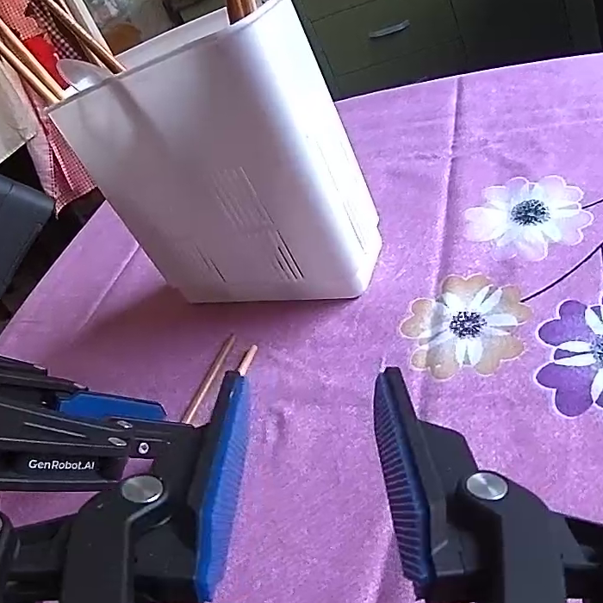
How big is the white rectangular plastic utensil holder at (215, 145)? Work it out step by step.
Physical span ≈ 16.5 cm
Opposite edges: (162, 33), (267, 299)
Span in the image = √((267 - 162)² + (299 - 33)²) = 286 px
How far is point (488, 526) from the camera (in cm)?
6.9
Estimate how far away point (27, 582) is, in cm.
6.1
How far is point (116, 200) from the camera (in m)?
0.291
